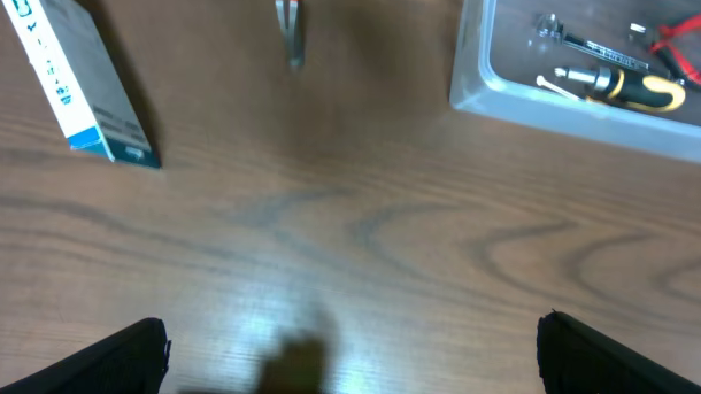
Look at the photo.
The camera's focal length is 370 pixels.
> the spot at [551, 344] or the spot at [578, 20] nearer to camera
the spot at [551, 344]
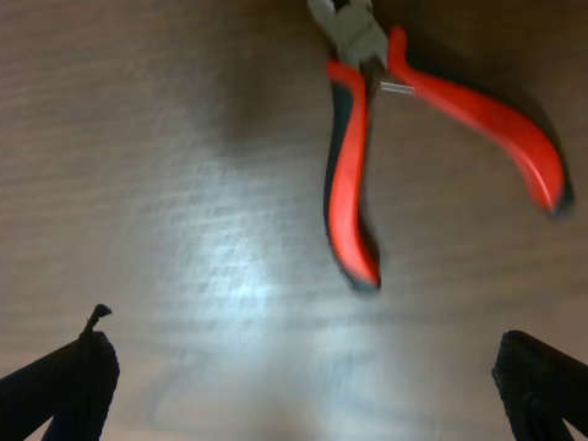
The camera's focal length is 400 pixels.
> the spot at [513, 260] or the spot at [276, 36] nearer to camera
the spot at [276, 36]
